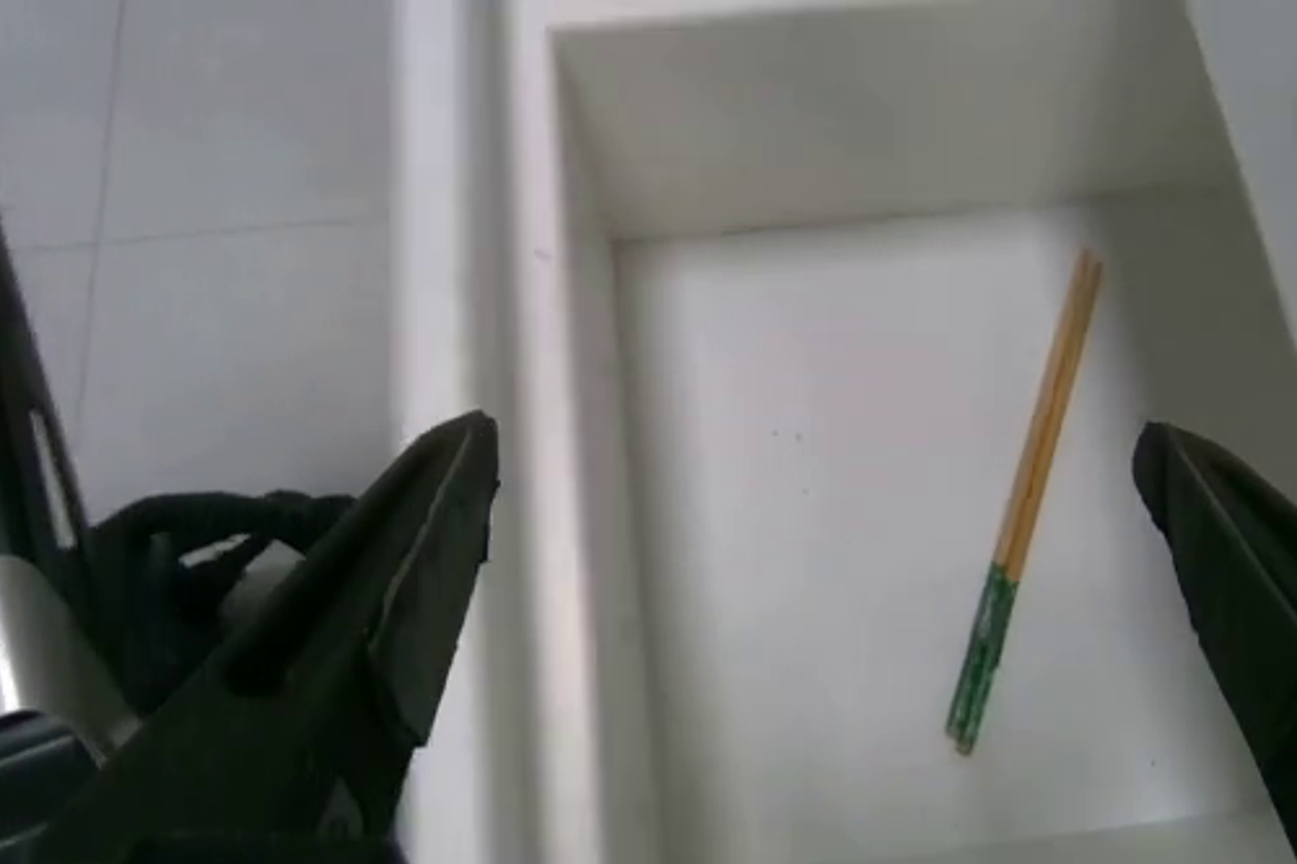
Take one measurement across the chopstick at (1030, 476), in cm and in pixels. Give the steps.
True size ≈ 24.9 cm
Edge pixels: (957, 747), (1091, 254)
Apparent size = sqrt((1091 - 957)^2 + (747 - 254)^2) = 511 px
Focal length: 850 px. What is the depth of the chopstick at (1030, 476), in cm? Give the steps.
Depth = focal length * true size / apparent size = 850 * 24.9 / 511 = 41.4 cm
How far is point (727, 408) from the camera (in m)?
0.399
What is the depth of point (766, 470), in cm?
39.3
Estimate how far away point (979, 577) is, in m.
0.384
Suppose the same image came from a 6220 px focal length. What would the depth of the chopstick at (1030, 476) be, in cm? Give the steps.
Depth = focal length * true size / apparent size = 6220 * 24.9 / 511 = 303.1 cm
